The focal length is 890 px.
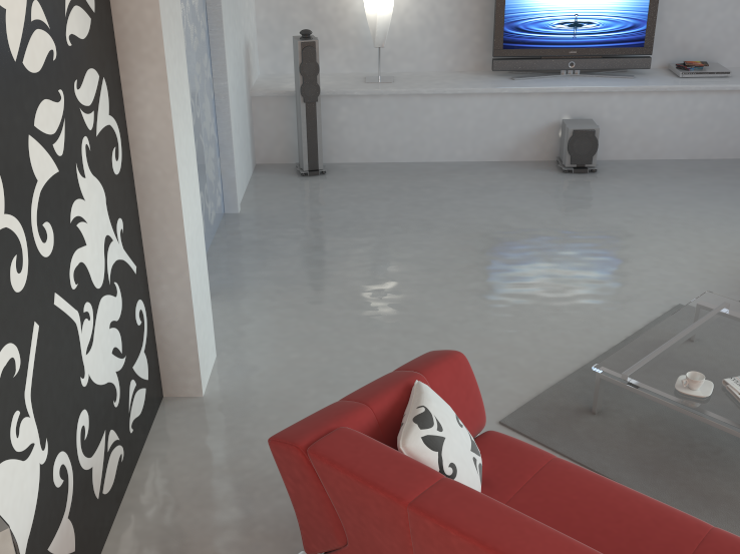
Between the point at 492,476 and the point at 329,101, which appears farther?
the point at 329,101

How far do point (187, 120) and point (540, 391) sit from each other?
216cm

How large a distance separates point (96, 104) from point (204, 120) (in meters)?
2.56

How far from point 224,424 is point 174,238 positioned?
2.99 ft

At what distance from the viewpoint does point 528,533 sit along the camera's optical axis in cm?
245

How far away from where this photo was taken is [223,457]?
3978mm

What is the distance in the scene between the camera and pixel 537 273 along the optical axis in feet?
18.6

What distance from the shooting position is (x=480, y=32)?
25.8 ft

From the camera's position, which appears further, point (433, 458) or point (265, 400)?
point (265, 400)

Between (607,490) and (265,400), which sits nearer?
(607,490)

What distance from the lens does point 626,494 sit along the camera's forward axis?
3116mm

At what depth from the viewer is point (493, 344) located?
4.87 m

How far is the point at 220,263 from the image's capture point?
587 cm

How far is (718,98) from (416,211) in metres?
2.87

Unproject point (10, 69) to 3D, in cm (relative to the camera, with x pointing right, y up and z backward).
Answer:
(-107, 62, -263)

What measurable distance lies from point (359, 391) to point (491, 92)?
4.77m

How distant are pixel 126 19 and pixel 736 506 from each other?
10.5 feet

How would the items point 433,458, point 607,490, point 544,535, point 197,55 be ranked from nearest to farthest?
point 544,535, point 433,458, point 607,490, point 197,55

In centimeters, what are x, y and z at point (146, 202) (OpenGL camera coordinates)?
(-100, 33, -398)

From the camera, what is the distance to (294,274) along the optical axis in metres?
5.70

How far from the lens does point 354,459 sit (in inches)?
109

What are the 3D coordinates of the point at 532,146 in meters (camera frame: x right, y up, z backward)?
(1.40, 1.12, -7.68)

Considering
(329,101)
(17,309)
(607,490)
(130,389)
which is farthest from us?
(329,101)
